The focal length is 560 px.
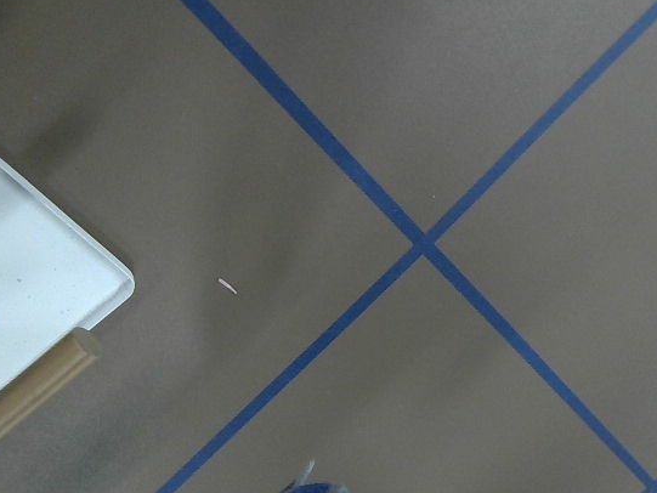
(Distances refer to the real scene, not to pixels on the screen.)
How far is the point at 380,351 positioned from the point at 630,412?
0.264 m

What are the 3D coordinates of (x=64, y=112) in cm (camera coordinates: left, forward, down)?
(13.1, 28.2, -6.7)

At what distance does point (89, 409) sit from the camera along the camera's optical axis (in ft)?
1.134

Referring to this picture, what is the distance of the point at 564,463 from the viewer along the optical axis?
49.4cm

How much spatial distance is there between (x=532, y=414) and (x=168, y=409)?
0.288 m

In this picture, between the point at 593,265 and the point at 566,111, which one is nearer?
the point at 566,111

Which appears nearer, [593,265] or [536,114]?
[536,114]

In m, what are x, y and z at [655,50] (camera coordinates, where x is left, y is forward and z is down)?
(-0.213, 0.364, -0.128)

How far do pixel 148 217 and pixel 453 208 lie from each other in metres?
0.188

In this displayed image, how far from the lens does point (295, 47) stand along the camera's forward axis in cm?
30.2

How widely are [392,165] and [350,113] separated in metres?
0.043

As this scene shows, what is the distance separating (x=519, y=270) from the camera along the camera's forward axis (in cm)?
39.9

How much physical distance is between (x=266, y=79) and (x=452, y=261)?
0.172 metres

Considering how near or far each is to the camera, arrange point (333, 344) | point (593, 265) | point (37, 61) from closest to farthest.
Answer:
1. point (37, 61)
2. point (333, 344)
3. point (593, 265)

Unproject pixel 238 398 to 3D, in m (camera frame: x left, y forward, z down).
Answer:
(0.059, 0.373, 0.100)

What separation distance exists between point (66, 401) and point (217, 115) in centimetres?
19.2

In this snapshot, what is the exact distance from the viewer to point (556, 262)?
40.6cm

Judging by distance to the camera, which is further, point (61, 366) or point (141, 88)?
point (141, 88)

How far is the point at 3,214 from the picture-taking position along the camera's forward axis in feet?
0.956

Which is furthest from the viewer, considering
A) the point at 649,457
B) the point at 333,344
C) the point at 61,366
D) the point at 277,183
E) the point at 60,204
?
the point at 649,457

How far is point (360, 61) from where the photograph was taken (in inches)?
12.38

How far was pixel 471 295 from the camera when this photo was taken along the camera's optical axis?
0.396 meters

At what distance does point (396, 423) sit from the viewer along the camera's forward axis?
1.379 feet
